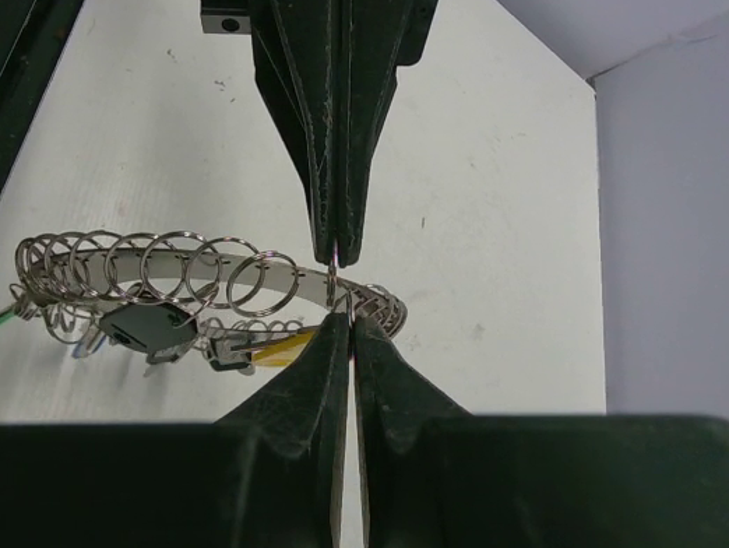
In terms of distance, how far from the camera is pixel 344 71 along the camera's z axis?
0.146 m

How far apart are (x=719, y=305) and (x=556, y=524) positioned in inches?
30.04

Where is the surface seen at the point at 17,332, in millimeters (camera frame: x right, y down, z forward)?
(-201, 34, 315)

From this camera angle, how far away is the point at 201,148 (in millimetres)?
417

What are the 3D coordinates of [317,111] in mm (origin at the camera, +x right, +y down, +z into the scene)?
(-13, -44, 147)

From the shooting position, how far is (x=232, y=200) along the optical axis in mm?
425

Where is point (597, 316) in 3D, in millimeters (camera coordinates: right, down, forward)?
(318, 58, 755)

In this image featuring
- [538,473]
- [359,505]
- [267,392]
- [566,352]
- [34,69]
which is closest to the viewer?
[538,473]

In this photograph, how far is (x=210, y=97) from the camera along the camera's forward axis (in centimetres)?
43.1

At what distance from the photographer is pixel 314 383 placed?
0.095 m

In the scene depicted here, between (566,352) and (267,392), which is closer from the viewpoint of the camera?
(267,392)

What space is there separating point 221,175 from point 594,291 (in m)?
0.558

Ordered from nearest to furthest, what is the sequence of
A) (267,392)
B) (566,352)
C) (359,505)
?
(267,392), (359,505), (566,352)

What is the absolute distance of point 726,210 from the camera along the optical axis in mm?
693

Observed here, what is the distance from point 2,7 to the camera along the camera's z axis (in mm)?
342

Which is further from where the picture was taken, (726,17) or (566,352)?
(726,17)

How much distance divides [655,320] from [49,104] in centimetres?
71.5

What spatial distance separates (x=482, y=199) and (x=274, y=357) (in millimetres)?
502

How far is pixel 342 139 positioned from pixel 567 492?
132mm

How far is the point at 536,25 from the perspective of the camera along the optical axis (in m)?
0.850

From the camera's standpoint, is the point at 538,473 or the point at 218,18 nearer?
the point at 538,473

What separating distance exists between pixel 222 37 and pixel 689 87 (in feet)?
2.248

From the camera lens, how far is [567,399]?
0.667 metres
